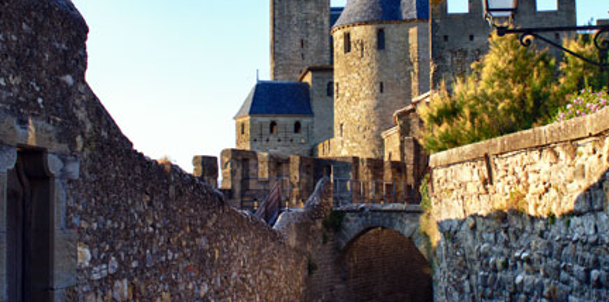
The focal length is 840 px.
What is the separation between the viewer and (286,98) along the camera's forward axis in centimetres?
4556

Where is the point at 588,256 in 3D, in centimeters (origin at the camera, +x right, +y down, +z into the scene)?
(223, 83, 652)

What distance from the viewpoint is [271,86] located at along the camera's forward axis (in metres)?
46.0

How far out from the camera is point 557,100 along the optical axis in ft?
43.5

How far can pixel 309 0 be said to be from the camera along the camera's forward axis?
50.9 m

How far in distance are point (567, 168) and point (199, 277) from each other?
432 centimetres

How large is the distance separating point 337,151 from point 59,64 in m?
32.7

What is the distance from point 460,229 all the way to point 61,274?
5506 millimetres

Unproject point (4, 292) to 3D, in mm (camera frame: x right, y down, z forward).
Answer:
(-1877, 887, 5438)

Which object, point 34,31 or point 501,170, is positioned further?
point 501,170

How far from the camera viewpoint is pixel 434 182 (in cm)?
1187

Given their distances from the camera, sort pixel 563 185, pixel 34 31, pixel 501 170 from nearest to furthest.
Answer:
pixel 34 31 < pixel 563 185 < pixel 501 170

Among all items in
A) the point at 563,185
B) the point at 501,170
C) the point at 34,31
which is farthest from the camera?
the point at 501,170

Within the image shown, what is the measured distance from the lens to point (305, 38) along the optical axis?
165 feet

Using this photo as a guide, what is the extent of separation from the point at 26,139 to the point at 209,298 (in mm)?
4420

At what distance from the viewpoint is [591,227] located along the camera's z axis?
21.2 ft

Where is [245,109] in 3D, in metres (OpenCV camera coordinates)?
(-3.15, -2.26, 45.71)

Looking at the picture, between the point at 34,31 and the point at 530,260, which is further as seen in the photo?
the point at 530,260

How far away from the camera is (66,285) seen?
635 cm

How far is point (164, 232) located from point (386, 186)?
12.7 metres

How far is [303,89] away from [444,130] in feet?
105

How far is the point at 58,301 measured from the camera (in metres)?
6.23

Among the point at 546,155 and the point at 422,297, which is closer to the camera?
the point at 546,155
